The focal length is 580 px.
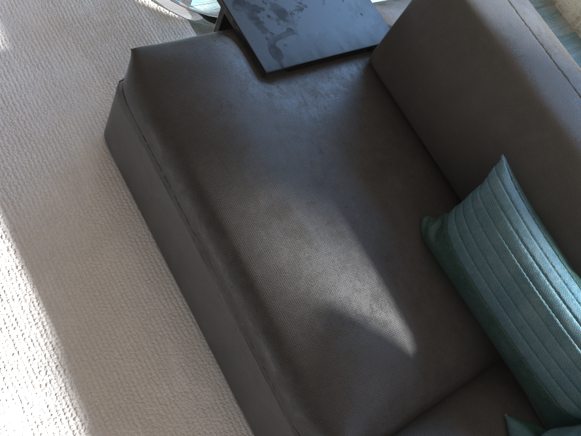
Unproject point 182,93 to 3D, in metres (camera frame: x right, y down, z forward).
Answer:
(-0.23, -0.27, 1.26)

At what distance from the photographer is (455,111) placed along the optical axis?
50.3 inches

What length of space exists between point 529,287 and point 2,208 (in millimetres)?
1183

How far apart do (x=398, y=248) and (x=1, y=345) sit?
88 centimetres

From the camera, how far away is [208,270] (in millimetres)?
1252

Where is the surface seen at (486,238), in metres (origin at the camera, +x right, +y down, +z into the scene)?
(0.38, 0.04, 1.14)

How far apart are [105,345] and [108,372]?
0.20ft

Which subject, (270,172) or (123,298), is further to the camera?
(123,298)

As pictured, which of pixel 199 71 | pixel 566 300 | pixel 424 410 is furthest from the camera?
pixel 199 71

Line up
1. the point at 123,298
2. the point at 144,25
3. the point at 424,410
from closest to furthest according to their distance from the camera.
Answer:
the point at 424,410, the point at 123,298, the point at 144,25

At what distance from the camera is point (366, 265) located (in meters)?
1.20

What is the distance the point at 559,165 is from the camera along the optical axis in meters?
1.15

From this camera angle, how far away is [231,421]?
1.34 metres

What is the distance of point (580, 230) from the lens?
45.1 inches

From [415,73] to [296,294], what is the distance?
0.59m

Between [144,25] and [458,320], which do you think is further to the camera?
[144,25]

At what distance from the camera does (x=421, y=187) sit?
1.36m

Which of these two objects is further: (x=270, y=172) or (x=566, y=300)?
(x=270, y=172)

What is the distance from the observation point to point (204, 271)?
4.15ft

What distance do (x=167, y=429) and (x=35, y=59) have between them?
1.04 meters

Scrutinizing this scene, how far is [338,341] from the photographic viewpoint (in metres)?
1.11

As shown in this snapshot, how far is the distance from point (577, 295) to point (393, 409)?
41 cm

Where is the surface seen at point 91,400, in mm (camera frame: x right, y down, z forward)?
(-435, 399, 1258)
